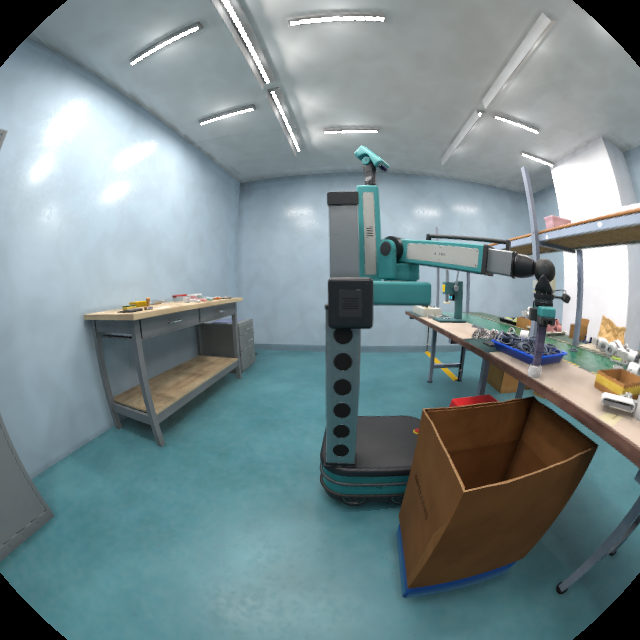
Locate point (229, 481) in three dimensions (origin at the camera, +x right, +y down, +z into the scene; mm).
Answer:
(-487, 870, 1062)

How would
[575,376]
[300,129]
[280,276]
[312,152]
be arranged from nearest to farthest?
[575,376] → [300,129] → [312,152] → [280,276]

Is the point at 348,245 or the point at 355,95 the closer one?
the point at 348,245

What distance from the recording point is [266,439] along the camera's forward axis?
1.50 metres

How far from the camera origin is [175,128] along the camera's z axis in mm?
1725

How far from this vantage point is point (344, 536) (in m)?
0.74

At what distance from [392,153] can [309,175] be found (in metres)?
1.36

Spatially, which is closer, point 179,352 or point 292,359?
point 179,352

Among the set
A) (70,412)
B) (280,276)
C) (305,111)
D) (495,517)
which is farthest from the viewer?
(280,276)

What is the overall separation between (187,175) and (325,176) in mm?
2068

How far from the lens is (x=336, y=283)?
0.78m

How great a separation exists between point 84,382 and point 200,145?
9.090 ft

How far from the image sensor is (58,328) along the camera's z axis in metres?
0.94

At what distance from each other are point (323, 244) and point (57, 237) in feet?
10.63

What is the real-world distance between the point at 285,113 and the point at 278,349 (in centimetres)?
323.7

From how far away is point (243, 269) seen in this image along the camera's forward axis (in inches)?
146.99

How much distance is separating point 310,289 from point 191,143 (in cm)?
264.0

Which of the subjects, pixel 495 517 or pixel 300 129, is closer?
pixel 495 517

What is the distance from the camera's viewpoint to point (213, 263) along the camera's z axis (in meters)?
3.01

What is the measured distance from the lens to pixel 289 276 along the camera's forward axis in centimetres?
365.7

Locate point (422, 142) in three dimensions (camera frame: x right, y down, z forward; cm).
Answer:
(123.8, -214.4, 224.4)

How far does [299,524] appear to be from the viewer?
81.6 centimetres

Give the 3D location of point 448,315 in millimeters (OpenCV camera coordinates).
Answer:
(1184, -41, 2053)
